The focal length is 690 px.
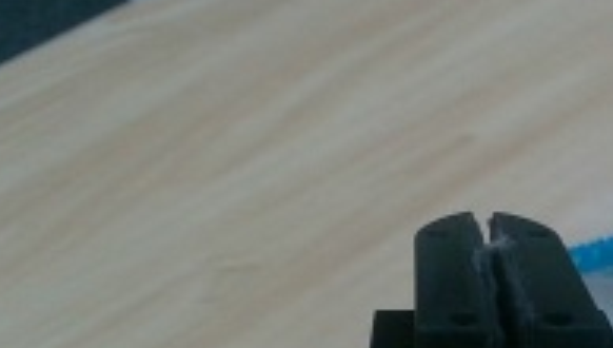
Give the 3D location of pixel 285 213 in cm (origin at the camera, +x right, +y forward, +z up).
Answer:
(-0.7, 25.6, -1.5)

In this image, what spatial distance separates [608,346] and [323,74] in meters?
0.238

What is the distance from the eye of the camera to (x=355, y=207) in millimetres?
249

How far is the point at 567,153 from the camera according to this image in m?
0.236

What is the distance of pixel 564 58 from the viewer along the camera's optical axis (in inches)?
10.49

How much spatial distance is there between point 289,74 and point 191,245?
0.299 feet

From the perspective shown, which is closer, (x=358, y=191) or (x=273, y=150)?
(x=358, y=191)

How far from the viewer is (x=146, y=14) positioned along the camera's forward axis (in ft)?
1.213

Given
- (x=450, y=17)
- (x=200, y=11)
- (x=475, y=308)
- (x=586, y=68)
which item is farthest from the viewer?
(x=200, y=11)

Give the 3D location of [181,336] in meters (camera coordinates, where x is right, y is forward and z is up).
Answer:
(-0.041, 0.234, -0.055)

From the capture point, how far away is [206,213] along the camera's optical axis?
26.8 centimetres

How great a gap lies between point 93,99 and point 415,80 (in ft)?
0.490

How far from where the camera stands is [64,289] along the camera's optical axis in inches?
10.37

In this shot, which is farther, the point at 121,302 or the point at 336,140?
the point at 336,140

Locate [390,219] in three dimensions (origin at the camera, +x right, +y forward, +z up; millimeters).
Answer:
(30, 240, -16)

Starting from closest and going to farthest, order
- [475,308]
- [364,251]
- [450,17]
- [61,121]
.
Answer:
[475,308] → [364,251] → [450,17] → [61,121]

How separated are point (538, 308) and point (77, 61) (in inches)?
12.60

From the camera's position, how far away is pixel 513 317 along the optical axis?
0.265 ft

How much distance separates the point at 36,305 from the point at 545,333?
8.99 inches

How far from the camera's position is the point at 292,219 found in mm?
253

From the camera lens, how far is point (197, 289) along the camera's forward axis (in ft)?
0.804

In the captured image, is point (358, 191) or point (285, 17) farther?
point (285, 17)

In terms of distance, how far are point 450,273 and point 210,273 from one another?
167mm
